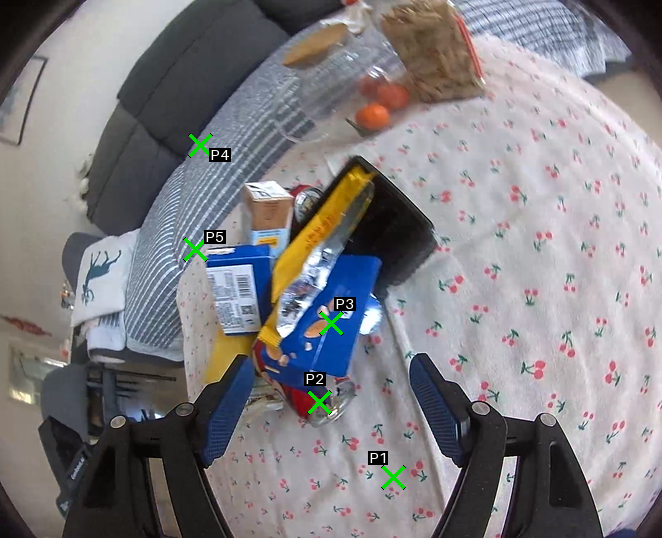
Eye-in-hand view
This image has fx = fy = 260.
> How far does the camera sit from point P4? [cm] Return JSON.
{"result_cm": 58.4}
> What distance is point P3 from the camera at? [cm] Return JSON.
{"result_cm": 16.5}
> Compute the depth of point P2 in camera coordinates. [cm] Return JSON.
{"result_cm": 16.7}
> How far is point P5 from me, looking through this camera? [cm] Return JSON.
{"result_cm": 47.0}
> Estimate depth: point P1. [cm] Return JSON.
{"result_cm": 15.7}
